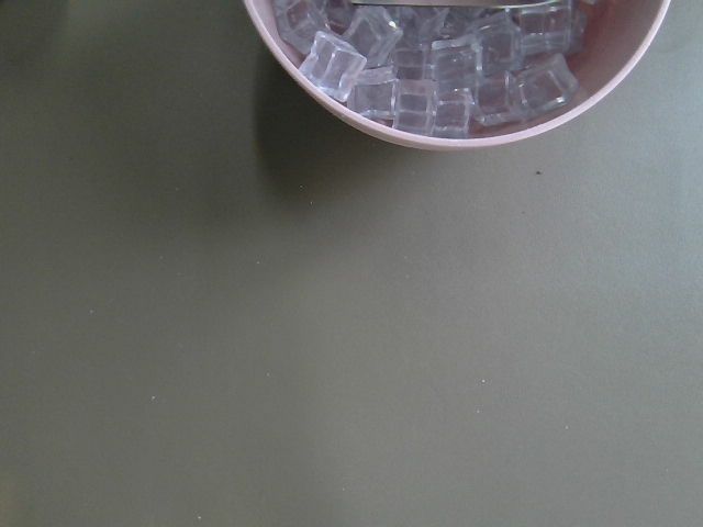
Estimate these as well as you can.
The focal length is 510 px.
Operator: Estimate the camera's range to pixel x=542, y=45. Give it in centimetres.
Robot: 25.6 cm
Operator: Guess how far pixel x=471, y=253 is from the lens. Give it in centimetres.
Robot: 31.5 cm
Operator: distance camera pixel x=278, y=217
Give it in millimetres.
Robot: 311 mm
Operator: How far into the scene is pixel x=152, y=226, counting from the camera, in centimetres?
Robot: 30.8 cm
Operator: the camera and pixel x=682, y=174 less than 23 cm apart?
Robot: No
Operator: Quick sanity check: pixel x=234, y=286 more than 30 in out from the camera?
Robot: No
